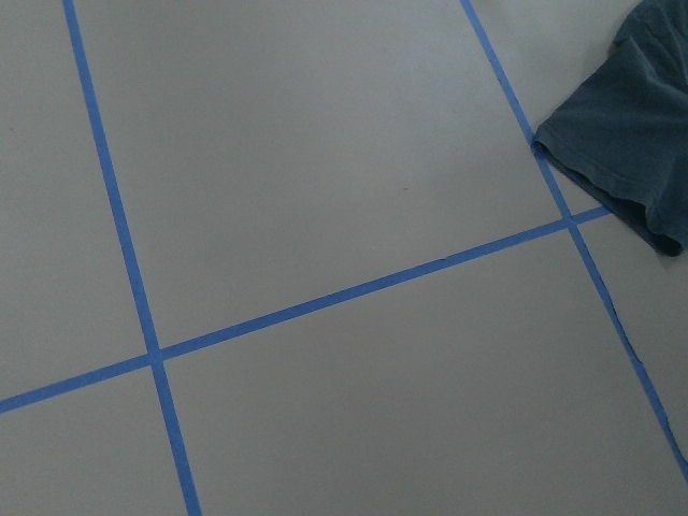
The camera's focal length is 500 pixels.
Query: Using depth, how far is the spot at pixel column 82, row 346 from the spot at pixel column 535, row 385? (Unit: cm) Format: JSON
Result: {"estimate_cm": 39.0}
Query: In this picture, how far from the camera is the spot at pixel column 357, row 159? (Unit: cm) Format: JSON
Result: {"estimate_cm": 48.3}
Query: checking depth order, the spot at pixel column 79, row 389 or the spot at pixel column 192, row 100 nearer the camera? Format: JSON
Result: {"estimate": "spot at pixel column 79, row 389"}
Query: Camera distance of the spot at pixel column 82, row 346? (Unit: cm) Format: JSON
Result: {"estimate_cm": 41.4}
Query: Measure the straight-line distance from the spot at pixel column 192, row 100 to the spot at pixel column 79, row 389. (Unit: cm) Format: JSON
Result: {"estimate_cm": 27.9}
